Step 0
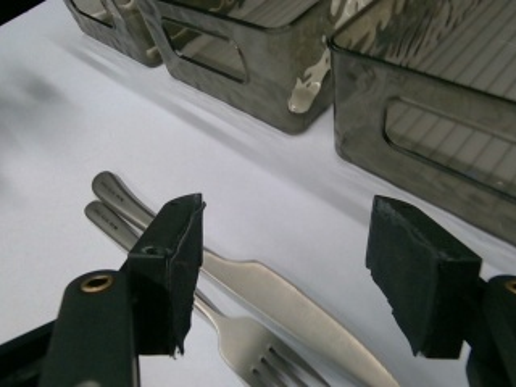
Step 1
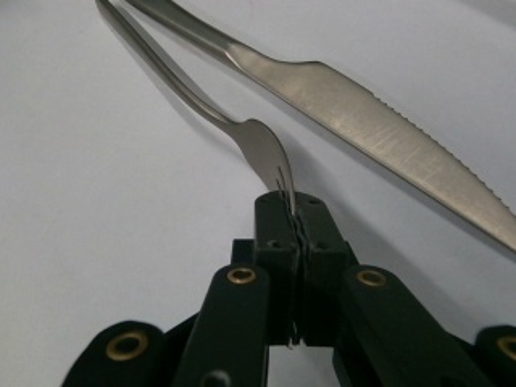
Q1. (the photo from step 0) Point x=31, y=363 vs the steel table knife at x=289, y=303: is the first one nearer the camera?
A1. yep

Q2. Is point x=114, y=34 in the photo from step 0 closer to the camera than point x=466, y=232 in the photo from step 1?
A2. nope

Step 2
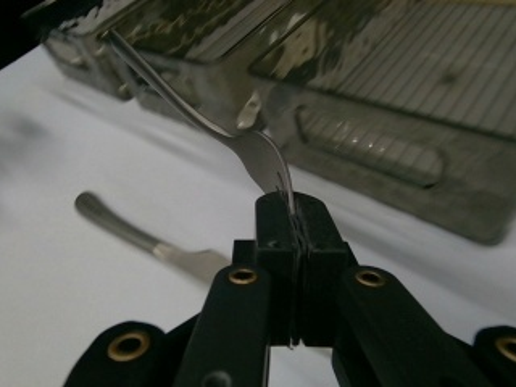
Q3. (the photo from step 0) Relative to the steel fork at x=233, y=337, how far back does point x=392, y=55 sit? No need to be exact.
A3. 2in

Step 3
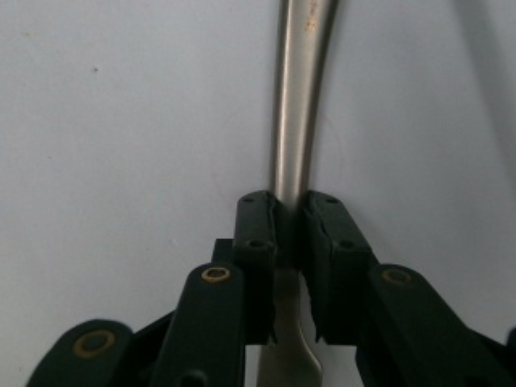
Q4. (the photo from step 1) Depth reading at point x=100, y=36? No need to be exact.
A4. 7in

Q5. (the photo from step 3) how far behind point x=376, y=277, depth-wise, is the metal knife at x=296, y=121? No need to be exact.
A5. 1in

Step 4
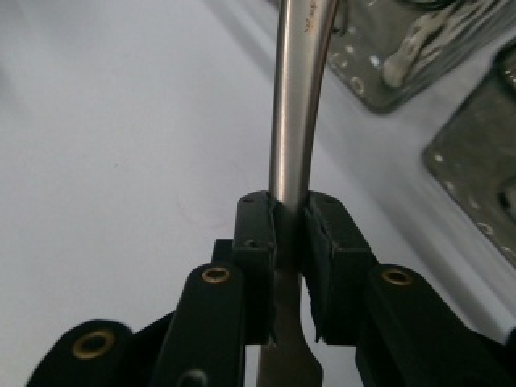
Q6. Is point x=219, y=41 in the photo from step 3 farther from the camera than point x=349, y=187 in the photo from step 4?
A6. nope

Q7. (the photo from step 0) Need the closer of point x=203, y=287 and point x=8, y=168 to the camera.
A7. point x=203, y=287

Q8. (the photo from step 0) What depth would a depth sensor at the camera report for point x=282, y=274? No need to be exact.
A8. 7in

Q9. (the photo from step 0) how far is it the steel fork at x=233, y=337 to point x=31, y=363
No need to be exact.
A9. 5in

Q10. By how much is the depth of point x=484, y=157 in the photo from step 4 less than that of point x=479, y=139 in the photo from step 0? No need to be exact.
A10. 3in

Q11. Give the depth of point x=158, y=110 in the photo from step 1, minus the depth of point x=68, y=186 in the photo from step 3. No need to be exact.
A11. 2in

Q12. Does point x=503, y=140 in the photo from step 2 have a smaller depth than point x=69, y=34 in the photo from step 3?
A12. nope

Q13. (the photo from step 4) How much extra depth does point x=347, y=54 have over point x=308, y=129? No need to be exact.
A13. 3in

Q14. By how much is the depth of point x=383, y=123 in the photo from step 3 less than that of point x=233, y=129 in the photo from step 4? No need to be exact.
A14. 4in

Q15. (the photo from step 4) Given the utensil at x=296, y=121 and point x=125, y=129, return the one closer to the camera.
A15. the utensil at x=296, y=121

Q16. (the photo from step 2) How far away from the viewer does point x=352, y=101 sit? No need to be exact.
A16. 7in

